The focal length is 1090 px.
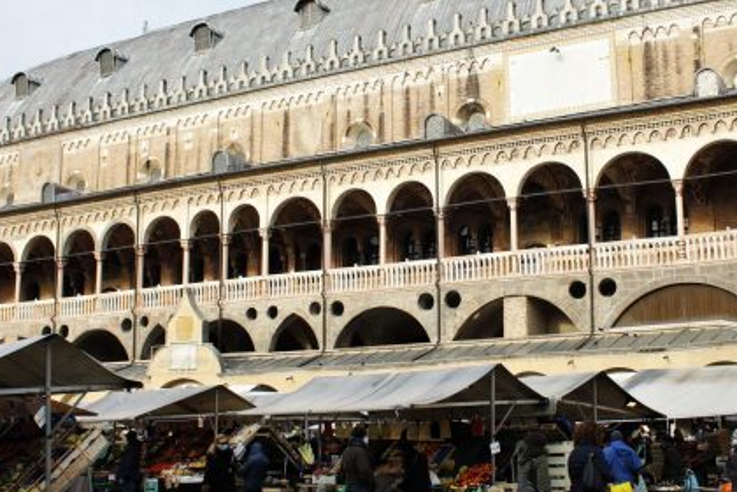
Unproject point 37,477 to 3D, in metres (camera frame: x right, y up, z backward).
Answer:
(-4.11, -2.87, -13.86)

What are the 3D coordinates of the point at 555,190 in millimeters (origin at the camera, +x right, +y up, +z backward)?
(5468, 1619, -31567)

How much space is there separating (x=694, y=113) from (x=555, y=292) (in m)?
5.95

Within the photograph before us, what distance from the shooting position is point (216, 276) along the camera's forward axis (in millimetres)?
40858

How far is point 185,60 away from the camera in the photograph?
1775 inches

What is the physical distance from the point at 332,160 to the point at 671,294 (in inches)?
457

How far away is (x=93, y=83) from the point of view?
47.8 meters

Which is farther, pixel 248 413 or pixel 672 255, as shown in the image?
pixel 672 255

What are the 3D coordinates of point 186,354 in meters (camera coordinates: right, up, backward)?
(-5.46, -3.25, -33.28)

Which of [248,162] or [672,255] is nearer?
[672,255]

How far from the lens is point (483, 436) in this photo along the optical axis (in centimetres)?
1811

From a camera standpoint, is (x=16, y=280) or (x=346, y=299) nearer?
(x=346, y=299)

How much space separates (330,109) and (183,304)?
8.67 meters

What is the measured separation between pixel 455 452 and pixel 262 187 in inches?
760

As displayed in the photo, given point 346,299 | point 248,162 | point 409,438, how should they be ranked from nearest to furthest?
point 409,438, point 346,299, point 248,162

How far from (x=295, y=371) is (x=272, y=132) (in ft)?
36.4

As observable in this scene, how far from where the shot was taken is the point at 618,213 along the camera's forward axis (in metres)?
31.7

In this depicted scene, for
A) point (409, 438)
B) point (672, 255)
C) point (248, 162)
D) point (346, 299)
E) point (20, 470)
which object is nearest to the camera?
point (20, 470)

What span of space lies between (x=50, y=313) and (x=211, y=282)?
6.94 m

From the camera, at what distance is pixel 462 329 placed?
30.5m

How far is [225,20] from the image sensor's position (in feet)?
153

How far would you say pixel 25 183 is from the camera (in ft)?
151

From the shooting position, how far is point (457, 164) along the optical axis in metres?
31.8
